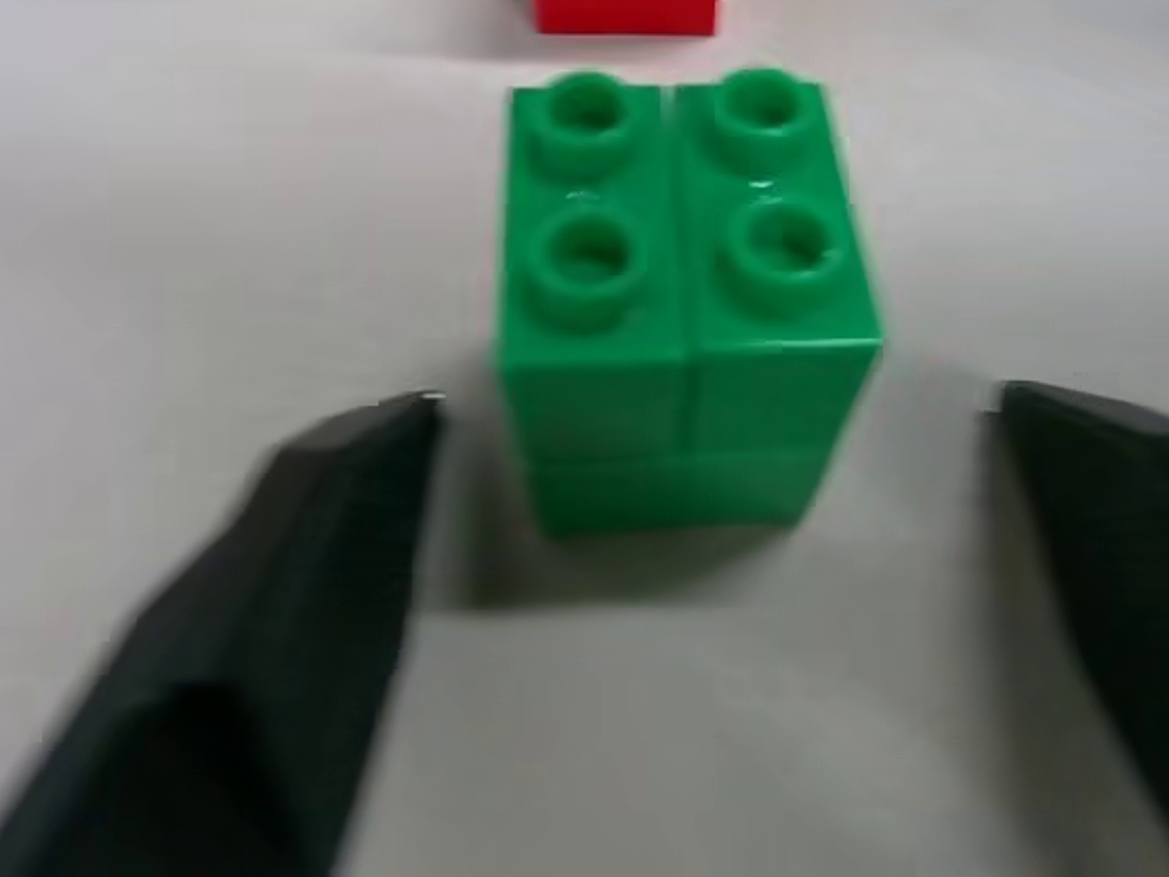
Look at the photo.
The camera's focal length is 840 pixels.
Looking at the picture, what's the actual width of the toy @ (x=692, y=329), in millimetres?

Around 32 mm, I'd say.

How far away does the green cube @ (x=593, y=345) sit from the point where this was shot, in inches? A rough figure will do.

Close to 3 in.

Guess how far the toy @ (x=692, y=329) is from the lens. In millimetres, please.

69 mm or so.

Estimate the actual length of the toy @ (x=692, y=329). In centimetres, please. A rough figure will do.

Around 5 cm long.

